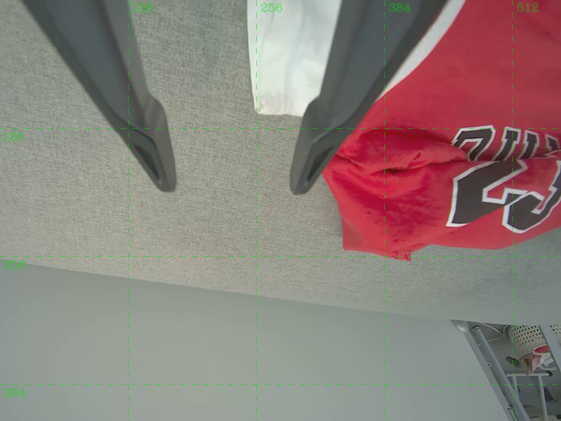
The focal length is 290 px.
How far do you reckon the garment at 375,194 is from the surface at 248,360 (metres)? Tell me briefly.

Around 0.423 m.

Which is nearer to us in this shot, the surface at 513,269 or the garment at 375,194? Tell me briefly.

That would be the garment at 375,194.

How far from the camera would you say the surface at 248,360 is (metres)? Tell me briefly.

0.499 m from the camera.

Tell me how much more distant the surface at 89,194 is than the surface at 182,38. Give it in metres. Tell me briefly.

Estimated 0.071 m.

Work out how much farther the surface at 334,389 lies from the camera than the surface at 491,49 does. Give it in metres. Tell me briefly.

Roughly 0.360 m farther from the camera.

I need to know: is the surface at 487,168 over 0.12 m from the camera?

Yes

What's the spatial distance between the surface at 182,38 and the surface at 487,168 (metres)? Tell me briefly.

The distance is about 0.201 m.

